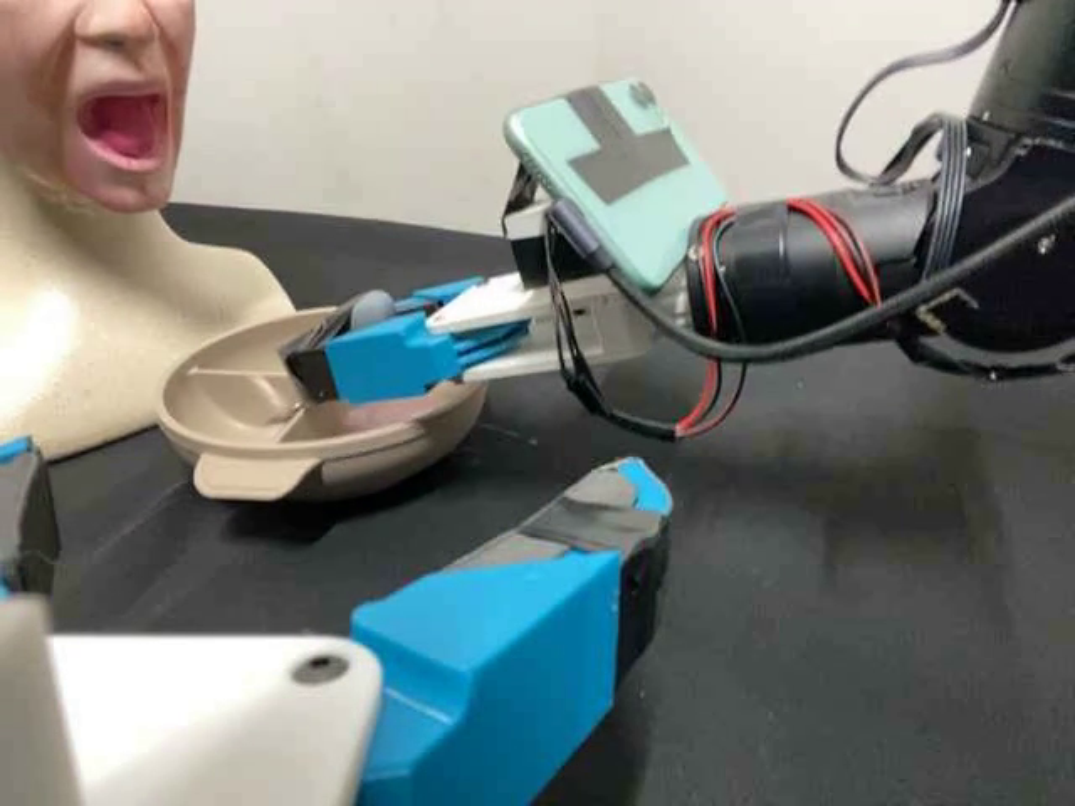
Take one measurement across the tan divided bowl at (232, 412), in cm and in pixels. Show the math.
True size ≈ 16.3 cm
Edges: (160, 404), (482, 404)
Size in the image = 482 - 160 = 322 px
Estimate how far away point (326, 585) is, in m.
0.319
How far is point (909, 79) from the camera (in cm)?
58.1
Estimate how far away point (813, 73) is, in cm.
60.4
